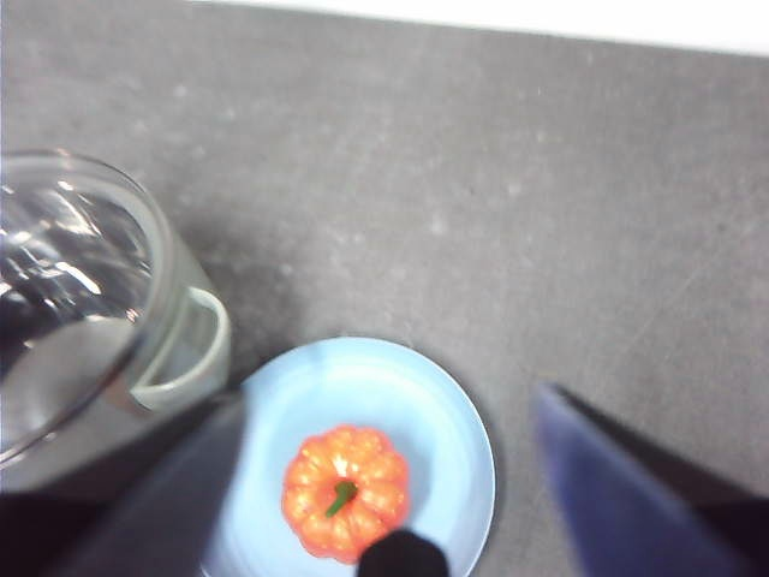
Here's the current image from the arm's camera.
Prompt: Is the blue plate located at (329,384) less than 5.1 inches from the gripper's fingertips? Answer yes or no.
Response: No

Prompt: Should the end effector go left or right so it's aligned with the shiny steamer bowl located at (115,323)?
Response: Left

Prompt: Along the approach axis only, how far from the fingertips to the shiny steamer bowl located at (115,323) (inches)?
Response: About 11.5 inches

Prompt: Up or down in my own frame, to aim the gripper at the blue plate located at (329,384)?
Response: Down

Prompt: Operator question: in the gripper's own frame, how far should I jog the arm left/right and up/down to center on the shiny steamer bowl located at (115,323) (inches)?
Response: 9.0 inches left, 4.7 inches down

